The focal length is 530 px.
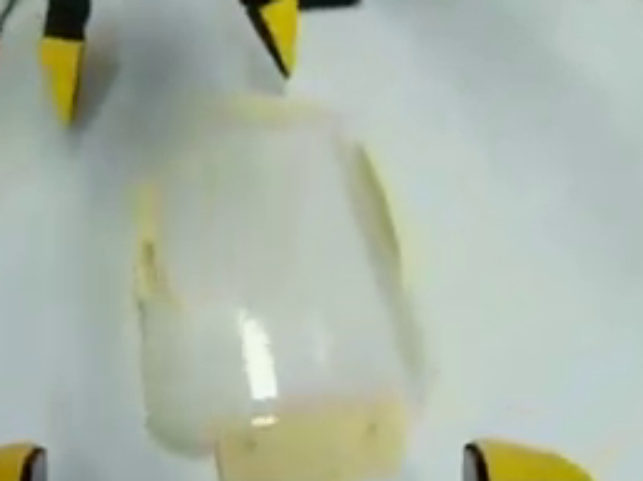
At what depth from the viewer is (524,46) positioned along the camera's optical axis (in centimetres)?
38.9

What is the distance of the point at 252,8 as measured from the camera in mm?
249

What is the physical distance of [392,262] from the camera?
0.23 m

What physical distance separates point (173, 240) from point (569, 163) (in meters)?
0.23

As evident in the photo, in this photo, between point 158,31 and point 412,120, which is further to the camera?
point 158,31

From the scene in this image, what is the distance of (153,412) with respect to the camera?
0.18m

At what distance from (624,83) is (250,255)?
1.148ft

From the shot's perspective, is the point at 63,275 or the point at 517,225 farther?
the point at 517,225

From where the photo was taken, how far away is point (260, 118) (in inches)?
11.40

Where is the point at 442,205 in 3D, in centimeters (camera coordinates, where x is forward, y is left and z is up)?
(26.0, -6.1, 1.7)

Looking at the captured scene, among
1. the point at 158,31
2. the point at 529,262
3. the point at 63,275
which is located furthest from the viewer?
the point at 158,31

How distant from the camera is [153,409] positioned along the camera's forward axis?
17.9cm

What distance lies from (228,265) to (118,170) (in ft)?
0.27

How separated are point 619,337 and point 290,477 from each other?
163 mm

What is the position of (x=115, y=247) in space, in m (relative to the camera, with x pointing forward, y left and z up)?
(0.222, 0.091, -0.004)

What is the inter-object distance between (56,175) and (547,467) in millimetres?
249

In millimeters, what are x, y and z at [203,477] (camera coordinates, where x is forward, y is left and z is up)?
(167, 38, -83)

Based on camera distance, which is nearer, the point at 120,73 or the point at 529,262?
the point at 529,262

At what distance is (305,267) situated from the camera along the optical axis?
0.23 meters

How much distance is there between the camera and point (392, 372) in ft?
0.66

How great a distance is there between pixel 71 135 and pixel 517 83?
0.30 m

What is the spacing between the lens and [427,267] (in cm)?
23.5

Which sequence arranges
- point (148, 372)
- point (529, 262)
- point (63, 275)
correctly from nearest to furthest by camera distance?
point (148, 372), point (63, 275), point (529, 262)
